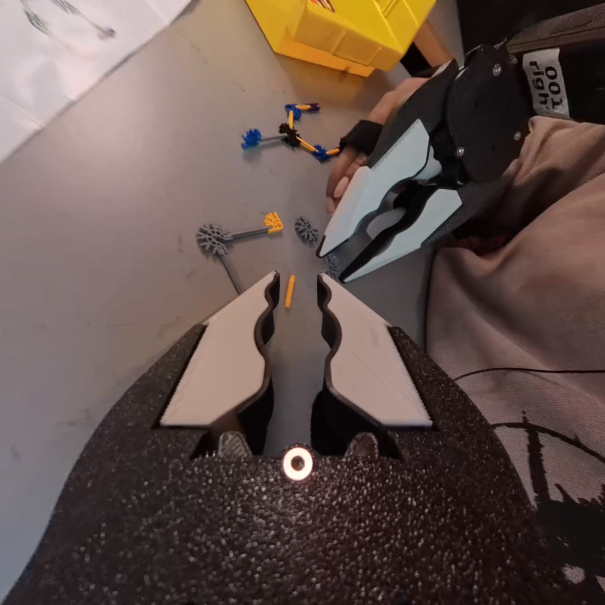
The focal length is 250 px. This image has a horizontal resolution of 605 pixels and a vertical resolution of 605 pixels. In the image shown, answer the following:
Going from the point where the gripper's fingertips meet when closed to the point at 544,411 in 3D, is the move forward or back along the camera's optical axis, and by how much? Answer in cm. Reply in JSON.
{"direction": "forward", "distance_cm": 2.2}

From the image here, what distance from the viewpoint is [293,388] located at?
0.548 ft

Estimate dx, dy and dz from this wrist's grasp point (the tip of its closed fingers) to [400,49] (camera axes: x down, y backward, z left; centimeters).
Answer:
(-32.1, -18.4, -13.0)

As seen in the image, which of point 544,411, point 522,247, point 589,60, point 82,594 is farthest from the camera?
point 522,247

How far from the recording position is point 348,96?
0.330m

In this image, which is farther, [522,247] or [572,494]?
[522,247]

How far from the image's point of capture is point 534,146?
29.6 cm

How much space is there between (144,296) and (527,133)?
0.861 ft

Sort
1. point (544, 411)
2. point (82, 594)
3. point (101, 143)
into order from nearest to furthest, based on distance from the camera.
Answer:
point (82, 594) → point (101, 143) → point (544, 411)

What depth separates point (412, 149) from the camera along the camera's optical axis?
0.529 feet

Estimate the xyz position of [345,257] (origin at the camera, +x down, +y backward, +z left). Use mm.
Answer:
(-41, -234, -39)

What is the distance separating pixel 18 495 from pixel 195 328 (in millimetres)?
90

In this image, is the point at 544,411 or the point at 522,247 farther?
the point at 522,247

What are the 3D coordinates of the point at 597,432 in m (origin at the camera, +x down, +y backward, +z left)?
(0.079, -0.155, -0.180)

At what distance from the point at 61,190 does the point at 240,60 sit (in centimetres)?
20.6

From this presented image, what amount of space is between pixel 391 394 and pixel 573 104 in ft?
0.612

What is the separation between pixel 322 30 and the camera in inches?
9.76

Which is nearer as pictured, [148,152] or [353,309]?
[353,309]

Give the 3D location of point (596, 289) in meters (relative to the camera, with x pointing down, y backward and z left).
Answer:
(-0.009, -0.177, -0.206)

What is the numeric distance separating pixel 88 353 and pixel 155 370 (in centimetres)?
6.6

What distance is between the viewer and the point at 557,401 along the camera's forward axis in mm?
172

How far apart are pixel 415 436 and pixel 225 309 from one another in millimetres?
79

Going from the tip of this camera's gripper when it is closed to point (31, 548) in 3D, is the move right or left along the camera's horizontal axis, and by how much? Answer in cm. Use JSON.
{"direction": "left", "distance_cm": 9.8}

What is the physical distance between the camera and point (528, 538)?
0.045 metres

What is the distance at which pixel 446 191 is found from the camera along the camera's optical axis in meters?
0.179

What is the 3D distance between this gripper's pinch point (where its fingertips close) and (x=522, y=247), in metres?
0.228

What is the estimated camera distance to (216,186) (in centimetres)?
17.9
